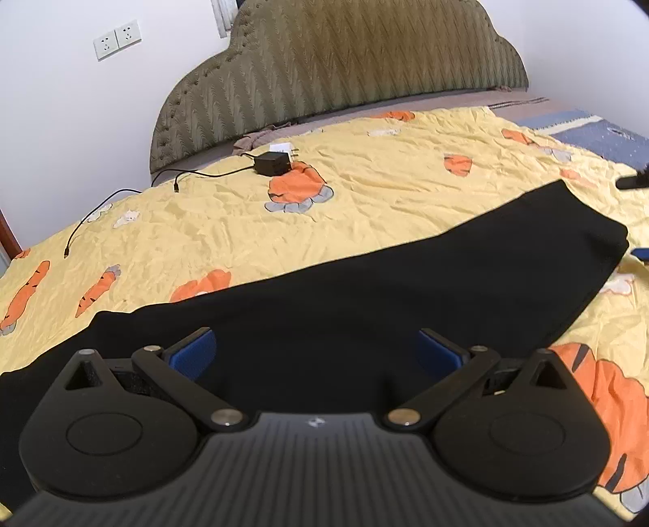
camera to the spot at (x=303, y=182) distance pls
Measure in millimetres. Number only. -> 473
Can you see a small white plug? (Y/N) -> Y.
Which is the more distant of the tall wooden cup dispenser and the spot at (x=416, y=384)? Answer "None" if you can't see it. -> None
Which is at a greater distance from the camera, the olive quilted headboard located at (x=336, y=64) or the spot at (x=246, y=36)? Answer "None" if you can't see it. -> olive quilted headboard located at (x=336, y=64)
